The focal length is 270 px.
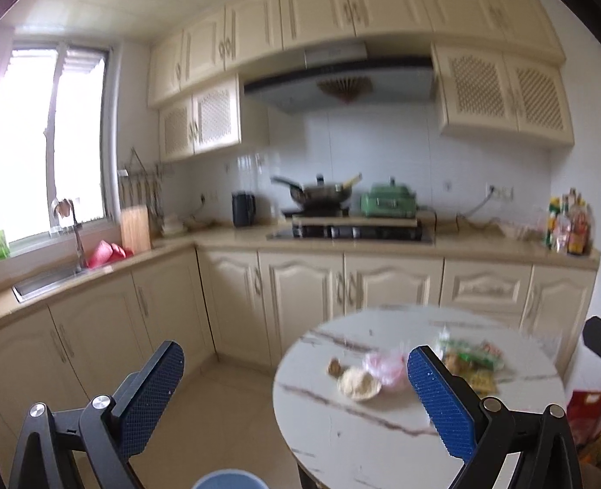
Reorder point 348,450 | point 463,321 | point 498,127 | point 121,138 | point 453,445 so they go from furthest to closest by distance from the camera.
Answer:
point 121,138 → point 498,127 → point 463,321 → point 348,450 → point 453,445

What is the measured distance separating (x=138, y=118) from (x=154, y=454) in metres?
2.02

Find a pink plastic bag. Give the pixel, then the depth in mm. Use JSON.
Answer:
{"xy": [384, 368], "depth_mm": 307}

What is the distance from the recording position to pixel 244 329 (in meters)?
1.43

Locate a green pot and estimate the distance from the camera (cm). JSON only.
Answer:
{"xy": [389, 201], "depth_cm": 114.4}

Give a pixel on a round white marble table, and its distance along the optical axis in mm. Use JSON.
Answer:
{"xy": [362, 454], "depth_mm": 201}

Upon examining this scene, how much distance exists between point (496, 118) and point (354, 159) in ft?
2.92

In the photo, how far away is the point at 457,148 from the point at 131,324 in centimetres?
193.3

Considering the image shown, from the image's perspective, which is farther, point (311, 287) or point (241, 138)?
point (241, 138)

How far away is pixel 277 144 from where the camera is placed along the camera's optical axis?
1.78 meters

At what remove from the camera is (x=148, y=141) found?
168.8 centimetres

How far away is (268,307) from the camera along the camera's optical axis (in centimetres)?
134.6

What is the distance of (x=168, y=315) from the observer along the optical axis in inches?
48.98

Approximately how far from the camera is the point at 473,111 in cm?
102.2

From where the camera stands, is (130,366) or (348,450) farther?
(130,366)

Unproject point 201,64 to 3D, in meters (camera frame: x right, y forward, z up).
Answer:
(-0.634, 1.448, 1.201)

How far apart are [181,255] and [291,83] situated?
3.410 ft

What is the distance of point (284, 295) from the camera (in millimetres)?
1295

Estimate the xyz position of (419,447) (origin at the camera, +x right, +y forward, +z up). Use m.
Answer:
(0.119, 0.196, -0.193)

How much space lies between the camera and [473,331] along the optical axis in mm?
361

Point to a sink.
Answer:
(51, 278)

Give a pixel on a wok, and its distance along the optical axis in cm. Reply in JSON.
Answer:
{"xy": [319, 195], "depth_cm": 133.2}

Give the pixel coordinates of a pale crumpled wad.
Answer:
[358, 386]
